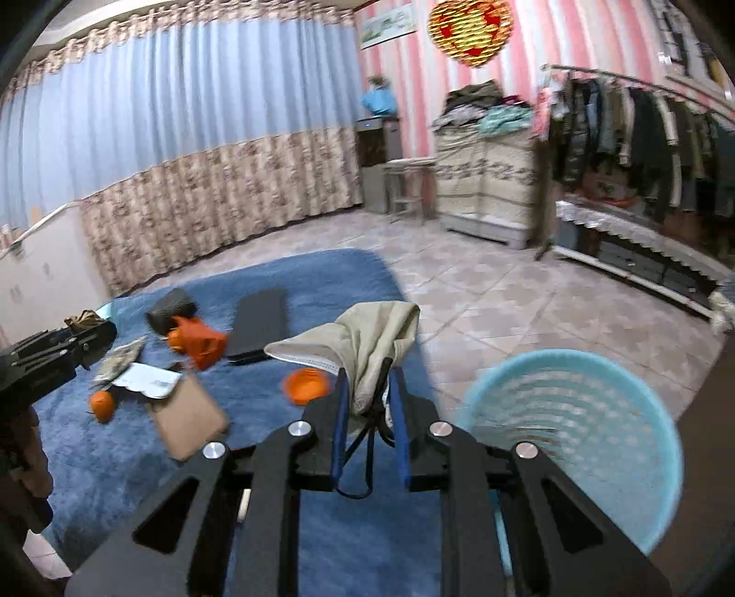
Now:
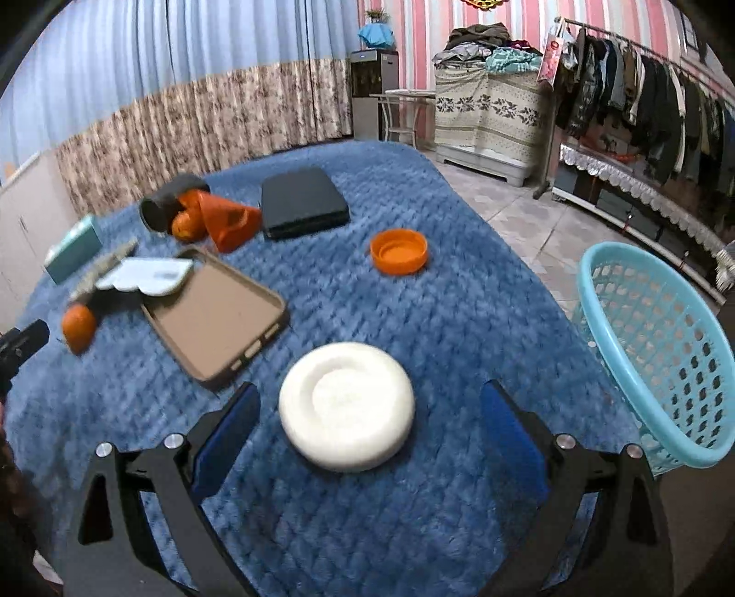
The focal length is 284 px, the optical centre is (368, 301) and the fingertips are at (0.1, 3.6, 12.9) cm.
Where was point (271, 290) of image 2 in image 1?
[222, 408]
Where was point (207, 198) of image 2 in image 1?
[188, 327]
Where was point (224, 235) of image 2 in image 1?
[199, 358]
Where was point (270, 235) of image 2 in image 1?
[231, 361]
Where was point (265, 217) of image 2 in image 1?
[229, 345]
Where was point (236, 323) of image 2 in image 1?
[200, 426]
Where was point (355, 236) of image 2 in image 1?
[288, 368]
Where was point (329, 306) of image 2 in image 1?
[257, 424]
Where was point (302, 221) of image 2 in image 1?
[252, 353]
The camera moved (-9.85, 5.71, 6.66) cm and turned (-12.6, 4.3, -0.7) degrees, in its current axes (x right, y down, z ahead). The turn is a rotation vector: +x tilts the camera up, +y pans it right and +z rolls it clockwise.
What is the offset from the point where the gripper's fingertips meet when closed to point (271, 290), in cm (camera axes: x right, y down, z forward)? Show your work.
In image 1: (222, 408)
Lens distortion: too large to triangulate
Depth ≈ 17.2 cm
Right of the camera ≈ -6.1 cm
Down from the camera ≈ -0.7 cm
From the fingertips = (right, down, depth) - fingertips = (-6.1, -0.7, 17.2) - (0.1, 3.6, 12.9) = (-6.2, -4.3, 4.3) cm
If I closed now, would that point be between the fingertips? no
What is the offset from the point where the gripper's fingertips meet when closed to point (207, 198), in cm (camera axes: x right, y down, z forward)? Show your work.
In image 1: (188, 327)
Lens distortion: too large to triangulate
Depth ≈ 20.8 cm
Right of the camera ≈ -14.1 cm
Down from the camera ≈ -9.0 cm
From the fingertips = (right, down, depth) - fingertips = (-14.1, -9.0, 20.8) - (0.1, 3.6, 12.9) = (-14.2, -12.6, 7.9) cm
If I closed now, would that point be between the fingertips? no
